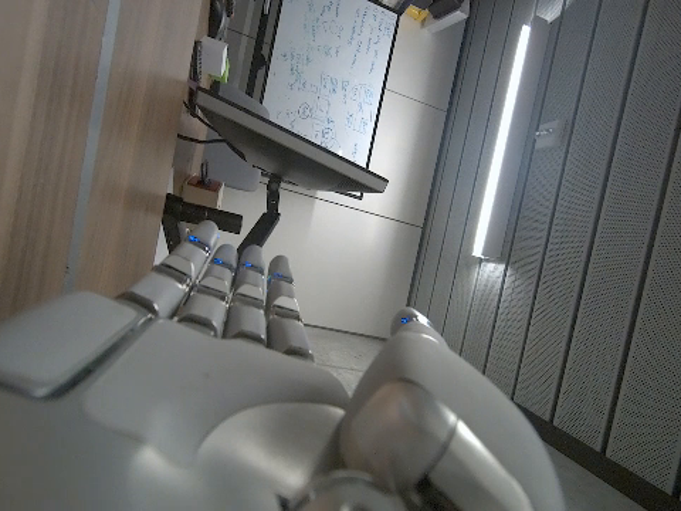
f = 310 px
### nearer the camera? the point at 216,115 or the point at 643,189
point at 216,115

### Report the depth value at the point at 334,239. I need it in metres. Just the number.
2.34

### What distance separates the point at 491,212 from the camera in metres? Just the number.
1.79

